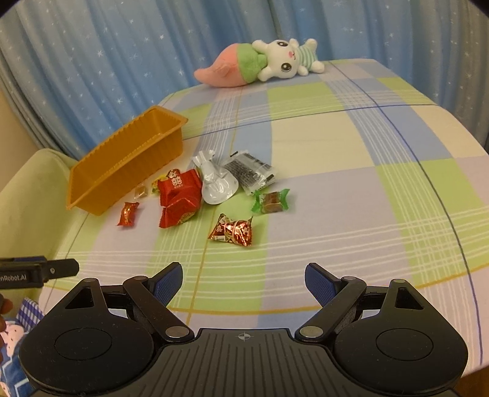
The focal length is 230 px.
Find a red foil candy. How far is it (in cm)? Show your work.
Pixel: (232, 231)
Endpoints: (214, 226), (252, 232)
Size in pixels = √((252 − 214)² + (232 − 226)²) = 38 px
Actual size ≈ 4.4 cm
Depth = focal length × actual size ÷ size in pixels = 230 × 4.4 ÷ 38 = 26.6 cm
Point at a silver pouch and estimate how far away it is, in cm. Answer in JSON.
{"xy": [218, 183], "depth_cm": 30.2}
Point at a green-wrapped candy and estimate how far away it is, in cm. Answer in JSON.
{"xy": [271, 200], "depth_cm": 26.1}
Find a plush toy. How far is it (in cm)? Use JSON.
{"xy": [260, 61], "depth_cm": 51.9}
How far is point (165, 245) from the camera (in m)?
0.28
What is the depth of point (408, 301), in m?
0.07
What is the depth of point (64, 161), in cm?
102.0
